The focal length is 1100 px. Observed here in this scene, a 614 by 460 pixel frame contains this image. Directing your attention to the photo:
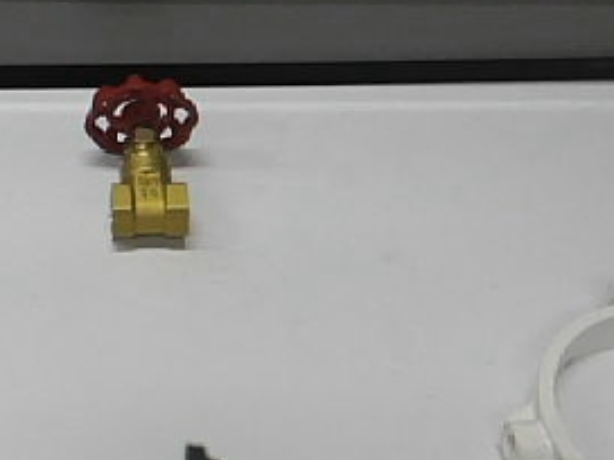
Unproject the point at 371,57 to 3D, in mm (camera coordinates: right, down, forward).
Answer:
(33, -91, 599)

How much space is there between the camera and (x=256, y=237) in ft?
1.62

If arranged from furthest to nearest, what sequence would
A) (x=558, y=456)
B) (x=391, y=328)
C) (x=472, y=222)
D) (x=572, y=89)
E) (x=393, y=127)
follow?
(x=572, y=89), (x=393, y=127), (x=472, y=222), (x=391, y=328), (x=558, y=456)

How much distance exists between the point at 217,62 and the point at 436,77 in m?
0.12

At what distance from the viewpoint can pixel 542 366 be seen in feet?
1.41

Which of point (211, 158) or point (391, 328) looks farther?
point (211, 158)

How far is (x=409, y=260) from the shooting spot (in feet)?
1.62

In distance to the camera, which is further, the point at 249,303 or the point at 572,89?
the point at 572,89

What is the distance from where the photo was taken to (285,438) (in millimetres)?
409

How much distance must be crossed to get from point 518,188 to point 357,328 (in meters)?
0.13

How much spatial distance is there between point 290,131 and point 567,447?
0.22 meters

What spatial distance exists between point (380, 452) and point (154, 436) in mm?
84

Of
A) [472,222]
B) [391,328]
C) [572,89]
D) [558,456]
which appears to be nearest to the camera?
[558,456]

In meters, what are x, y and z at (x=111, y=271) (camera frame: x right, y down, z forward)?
(-0.083, 0.018, 0.465)

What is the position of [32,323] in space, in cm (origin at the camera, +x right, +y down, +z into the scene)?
(-11.1, 3.8, 43.7)

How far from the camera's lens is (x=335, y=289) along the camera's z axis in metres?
0.47

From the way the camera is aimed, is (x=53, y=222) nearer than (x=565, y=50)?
Yes

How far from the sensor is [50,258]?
0.47 metres

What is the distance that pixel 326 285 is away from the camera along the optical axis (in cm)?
47.5

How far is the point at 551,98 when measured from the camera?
0.60 m

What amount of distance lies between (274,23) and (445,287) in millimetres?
174

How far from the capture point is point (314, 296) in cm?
47.0

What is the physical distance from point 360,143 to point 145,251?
0.438 ft
